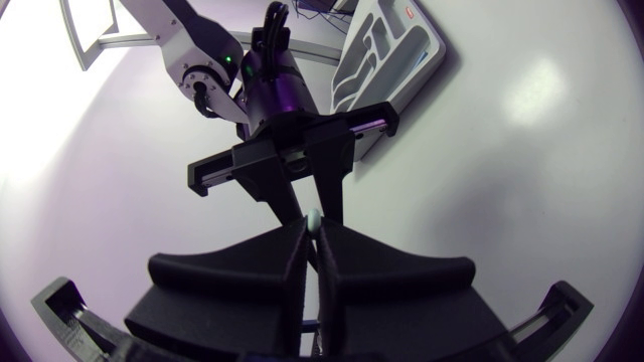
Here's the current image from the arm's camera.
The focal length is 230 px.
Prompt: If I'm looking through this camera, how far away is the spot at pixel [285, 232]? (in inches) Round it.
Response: 3 inches

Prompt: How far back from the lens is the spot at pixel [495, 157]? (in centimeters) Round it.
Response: 17 centimeters

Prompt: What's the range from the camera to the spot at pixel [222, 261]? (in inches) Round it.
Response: 2 inches

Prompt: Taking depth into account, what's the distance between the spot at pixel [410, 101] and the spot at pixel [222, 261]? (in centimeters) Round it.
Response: 35 centimeters

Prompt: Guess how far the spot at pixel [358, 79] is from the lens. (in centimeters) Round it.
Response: 54 centimeters

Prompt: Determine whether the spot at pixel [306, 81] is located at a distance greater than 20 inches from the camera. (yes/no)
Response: Yes

